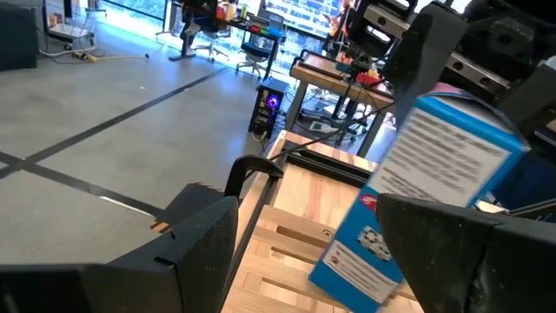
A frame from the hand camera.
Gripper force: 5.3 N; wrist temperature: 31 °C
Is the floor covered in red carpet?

No, the floor is smooth and grey.

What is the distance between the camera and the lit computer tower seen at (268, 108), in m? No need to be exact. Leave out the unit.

2.6

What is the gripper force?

The gripper force is 5.3 N.

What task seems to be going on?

A gripper seems to be handling a blue and white box above a wooden surface.

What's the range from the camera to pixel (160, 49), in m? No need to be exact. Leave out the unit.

4.1

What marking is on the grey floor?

Dark lines cross the grey floor.

